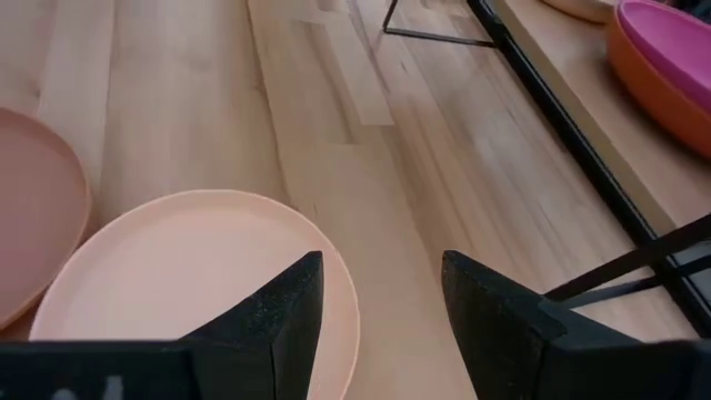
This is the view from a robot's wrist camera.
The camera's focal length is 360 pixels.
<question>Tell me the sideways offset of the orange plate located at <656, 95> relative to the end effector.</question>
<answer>right: 0.188 m</answer>
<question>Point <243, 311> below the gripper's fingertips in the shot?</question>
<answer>yes</answer>
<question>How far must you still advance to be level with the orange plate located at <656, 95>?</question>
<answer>approximately 0.149 m</answer>
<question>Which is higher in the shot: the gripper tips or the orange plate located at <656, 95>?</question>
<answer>the orange plate located at <656, 95></answer>
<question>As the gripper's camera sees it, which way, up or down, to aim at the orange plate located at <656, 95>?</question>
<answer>up</answer>
